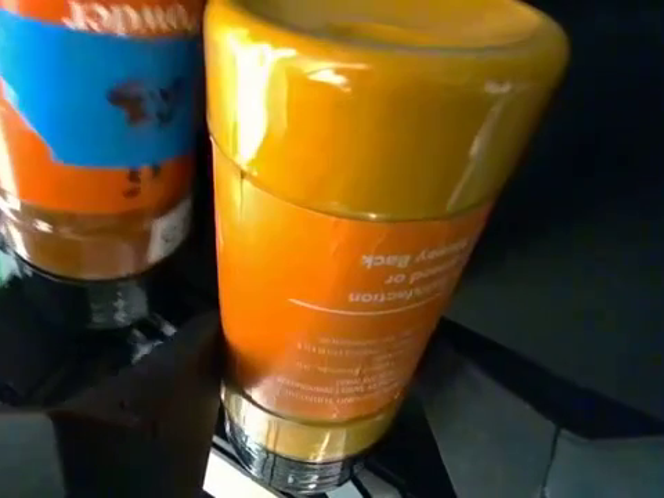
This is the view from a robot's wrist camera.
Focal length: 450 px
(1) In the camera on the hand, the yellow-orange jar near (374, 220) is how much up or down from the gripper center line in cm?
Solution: Up 4 cm
